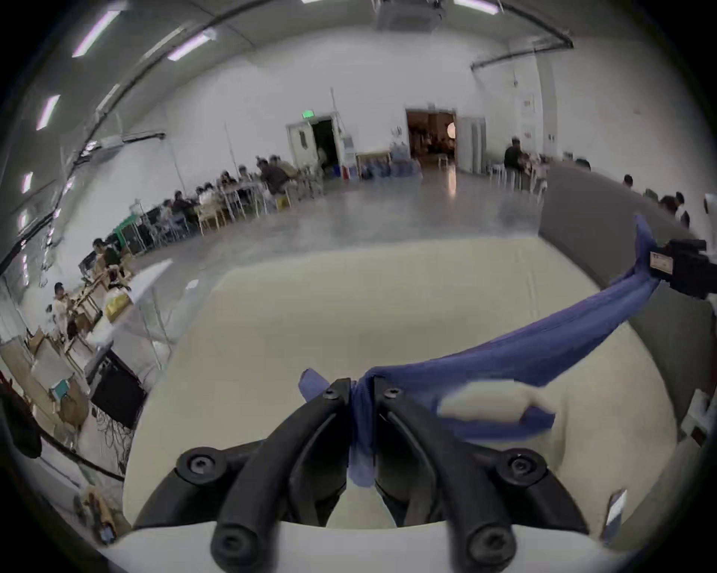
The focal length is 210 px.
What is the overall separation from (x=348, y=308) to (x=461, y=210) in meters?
2.999

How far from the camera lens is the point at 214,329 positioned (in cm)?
77.0

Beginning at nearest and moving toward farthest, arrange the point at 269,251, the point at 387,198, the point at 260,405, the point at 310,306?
the point at 260,405
the point at 310,306
the point at 269,251
the point at 387,198

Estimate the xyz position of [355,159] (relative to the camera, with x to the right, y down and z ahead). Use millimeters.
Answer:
(-99, -3831, 5652)

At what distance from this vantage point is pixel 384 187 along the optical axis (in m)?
4.589

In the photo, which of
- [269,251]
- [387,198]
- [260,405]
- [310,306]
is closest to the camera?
[260,405]

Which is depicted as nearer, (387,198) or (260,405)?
(260,405)

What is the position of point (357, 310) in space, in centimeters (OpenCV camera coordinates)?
(-0.5, 8.2, 75.3)

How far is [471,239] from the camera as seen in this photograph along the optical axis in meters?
1.043

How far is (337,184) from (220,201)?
320.6 centimetres

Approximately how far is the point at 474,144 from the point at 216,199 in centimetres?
700.0

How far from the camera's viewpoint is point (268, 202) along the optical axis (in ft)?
13.855

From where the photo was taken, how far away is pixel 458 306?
68.6 centimetres

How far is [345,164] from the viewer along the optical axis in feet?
18.848

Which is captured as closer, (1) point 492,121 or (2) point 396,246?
(2) point 396,246

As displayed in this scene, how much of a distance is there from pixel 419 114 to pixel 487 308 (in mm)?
7052

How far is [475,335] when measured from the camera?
0.579 m

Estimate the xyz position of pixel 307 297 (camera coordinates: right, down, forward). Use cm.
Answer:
(-21.2, 4.0, 85.4)

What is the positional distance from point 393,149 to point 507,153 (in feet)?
10.346

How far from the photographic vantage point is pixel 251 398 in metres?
0.513

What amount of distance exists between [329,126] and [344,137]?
578mm

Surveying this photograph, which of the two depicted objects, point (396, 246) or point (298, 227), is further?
point (298, 227)

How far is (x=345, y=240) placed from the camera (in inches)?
99.00
